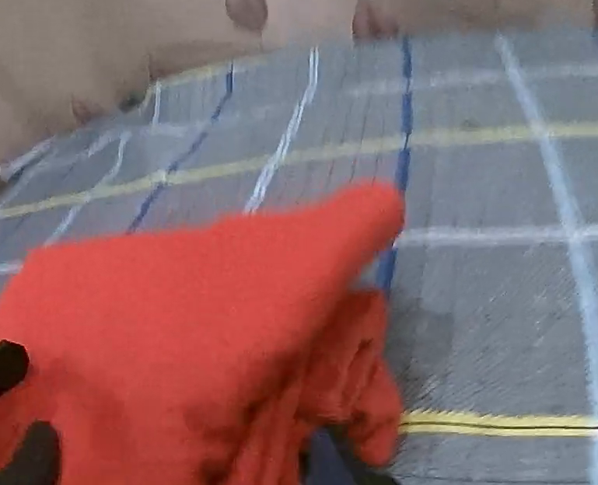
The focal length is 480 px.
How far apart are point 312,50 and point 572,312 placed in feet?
1.406

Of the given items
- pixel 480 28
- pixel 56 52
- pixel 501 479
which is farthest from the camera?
pixel 56 52

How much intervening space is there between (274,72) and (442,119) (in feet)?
0.771

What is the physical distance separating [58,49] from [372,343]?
0.634 meters

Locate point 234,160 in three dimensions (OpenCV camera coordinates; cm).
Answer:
(-5.3, -7.0, 40.4)

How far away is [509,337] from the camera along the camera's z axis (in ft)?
0.624

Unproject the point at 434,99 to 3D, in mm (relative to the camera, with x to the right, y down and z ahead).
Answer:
(118, -121, 384)

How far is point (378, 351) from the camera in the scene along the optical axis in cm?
17.4

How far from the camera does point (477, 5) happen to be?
17.11 inches

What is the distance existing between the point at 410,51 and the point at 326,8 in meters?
0.111

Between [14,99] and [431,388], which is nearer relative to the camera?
[431,388]

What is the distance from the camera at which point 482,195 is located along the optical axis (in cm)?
27.1

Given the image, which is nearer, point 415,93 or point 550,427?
point 550,427

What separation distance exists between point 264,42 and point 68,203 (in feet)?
0.992

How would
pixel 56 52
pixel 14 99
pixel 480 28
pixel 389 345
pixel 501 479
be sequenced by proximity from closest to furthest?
pixel 501 479 → pixel 389 345 → pixel 480 28 → pixel 56 52 → pixel 14 99

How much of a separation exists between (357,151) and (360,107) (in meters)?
0.077

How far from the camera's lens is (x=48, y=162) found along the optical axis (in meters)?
0.624

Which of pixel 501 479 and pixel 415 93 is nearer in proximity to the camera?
pixel 501 479

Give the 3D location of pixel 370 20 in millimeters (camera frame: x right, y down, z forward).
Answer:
(90, -247, 493)

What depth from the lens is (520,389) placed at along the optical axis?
0.559 ft

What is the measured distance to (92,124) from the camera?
66.1 centimetres

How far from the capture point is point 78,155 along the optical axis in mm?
583

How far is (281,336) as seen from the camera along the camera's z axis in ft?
0.463
